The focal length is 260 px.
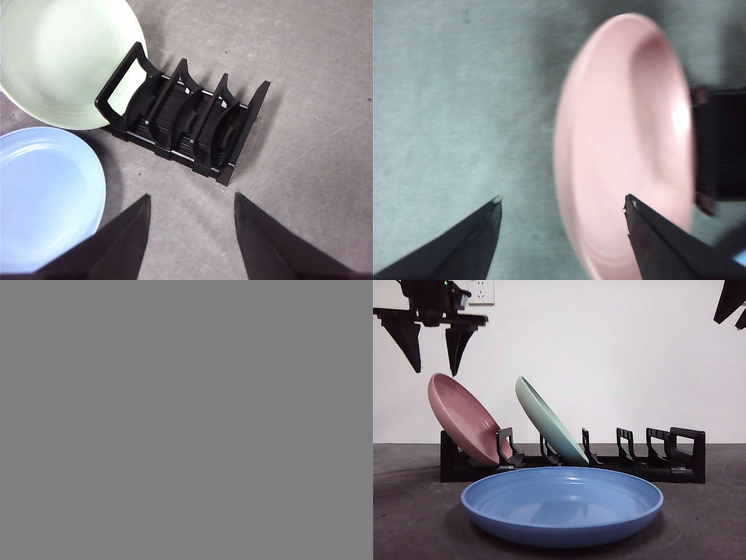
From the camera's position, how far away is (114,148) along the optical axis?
0.370 meters

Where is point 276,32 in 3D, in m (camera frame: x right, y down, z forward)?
(0.143, -0.179, 0.444)

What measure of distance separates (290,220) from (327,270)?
0.281m

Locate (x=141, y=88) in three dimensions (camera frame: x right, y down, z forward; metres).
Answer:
(-0.070, -0.071, 0.369)

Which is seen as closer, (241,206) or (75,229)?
(241,206)

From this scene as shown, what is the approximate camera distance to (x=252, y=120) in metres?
0.294

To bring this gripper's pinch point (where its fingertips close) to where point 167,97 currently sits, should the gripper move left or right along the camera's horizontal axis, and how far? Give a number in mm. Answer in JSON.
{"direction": "left", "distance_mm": 31}

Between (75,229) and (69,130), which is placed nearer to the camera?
(75,229)

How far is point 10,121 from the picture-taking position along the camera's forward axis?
0.390m

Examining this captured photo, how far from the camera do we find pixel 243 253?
10.5 cm

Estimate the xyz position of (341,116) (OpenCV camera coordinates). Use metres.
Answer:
(0.215, -0.033, 0.378)

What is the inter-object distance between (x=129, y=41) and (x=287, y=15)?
0.279 m

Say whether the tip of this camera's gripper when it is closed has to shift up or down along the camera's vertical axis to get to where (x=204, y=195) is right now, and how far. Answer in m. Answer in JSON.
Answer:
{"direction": "down", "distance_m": 0.043}

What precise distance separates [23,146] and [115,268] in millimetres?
337

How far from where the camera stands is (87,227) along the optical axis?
31.3cm

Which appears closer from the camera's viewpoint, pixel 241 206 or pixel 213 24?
pixel 241 206

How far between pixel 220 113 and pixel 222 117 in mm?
16

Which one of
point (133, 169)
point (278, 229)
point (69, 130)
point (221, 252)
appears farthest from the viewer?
point (69, 130)

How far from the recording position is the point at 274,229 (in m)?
0.086

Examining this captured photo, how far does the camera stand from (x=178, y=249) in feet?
1.030

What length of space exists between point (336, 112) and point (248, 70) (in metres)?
0.143

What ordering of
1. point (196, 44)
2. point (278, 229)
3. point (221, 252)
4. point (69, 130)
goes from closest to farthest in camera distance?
point (278, 229) < point (221, 252) < point (69, 130) < point (196, 44)

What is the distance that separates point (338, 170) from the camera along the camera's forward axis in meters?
0.346

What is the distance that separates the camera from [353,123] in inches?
14.67

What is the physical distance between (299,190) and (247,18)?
30.6 centimetres

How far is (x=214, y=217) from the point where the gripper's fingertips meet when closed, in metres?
0.217

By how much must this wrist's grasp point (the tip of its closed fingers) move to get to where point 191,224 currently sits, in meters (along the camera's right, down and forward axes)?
(-0.001, 0.075, 0.202)
